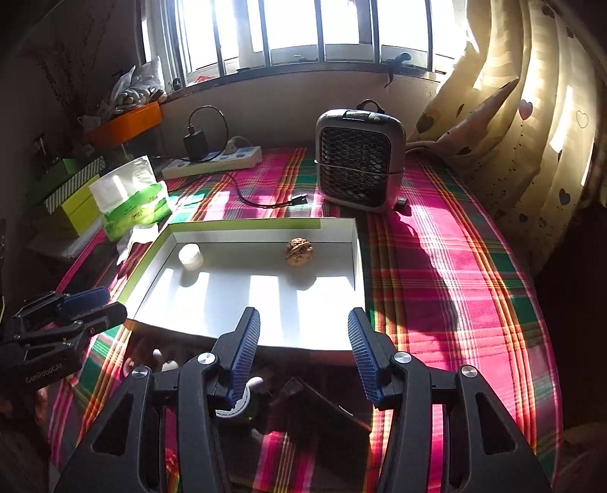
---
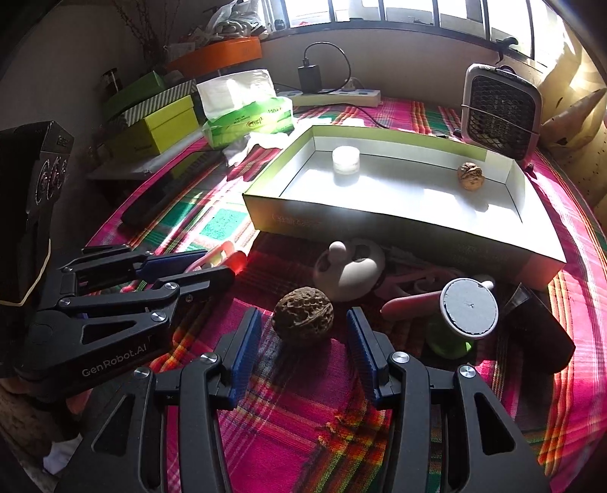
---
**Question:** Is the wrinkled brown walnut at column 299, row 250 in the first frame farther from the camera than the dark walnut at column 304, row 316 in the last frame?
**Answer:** Yes.

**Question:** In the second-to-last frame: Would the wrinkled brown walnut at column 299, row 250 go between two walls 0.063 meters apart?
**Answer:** Yes.

